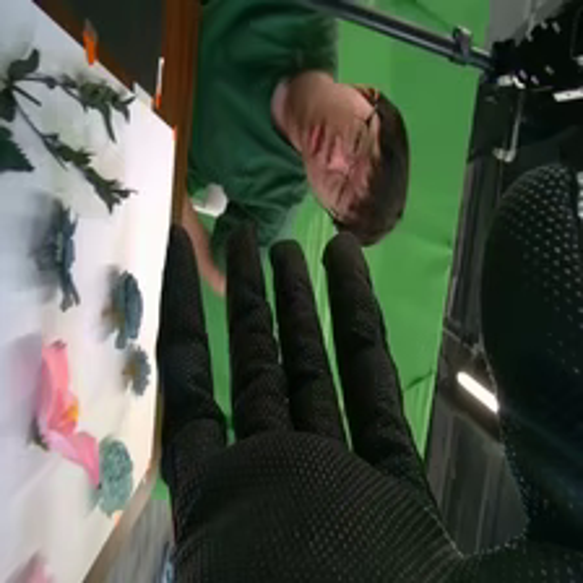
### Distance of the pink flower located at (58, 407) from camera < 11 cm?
Nope

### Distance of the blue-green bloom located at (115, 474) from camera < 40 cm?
Yep

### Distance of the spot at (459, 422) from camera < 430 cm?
Yep

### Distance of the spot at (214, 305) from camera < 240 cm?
Yep

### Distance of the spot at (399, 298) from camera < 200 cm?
Yep

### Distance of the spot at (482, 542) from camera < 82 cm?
Nope

